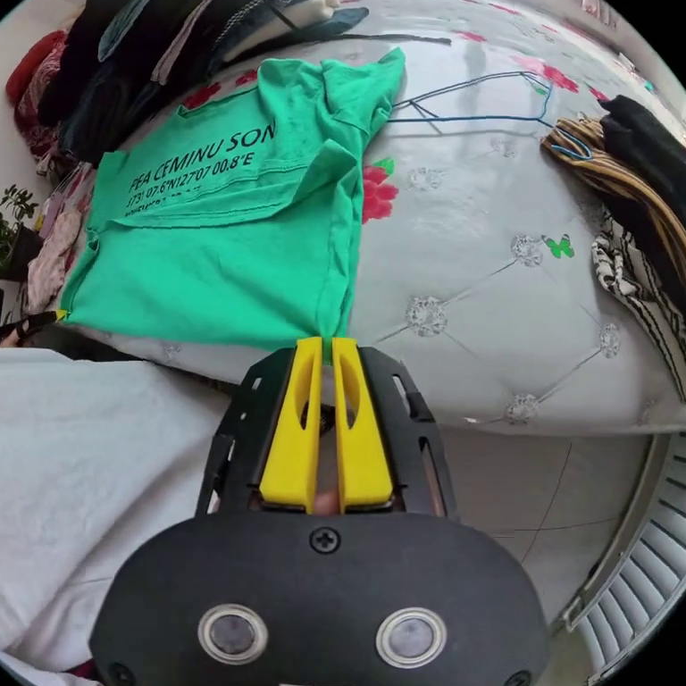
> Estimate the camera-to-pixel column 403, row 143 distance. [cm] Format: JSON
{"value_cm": 21.3}
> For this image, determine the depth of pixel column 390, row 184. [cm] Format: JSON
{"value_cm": 21.0}
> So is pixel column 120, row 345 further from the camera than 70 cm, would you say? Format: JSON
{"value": false}
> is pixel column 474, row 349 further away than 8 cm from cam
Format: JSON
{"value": true}
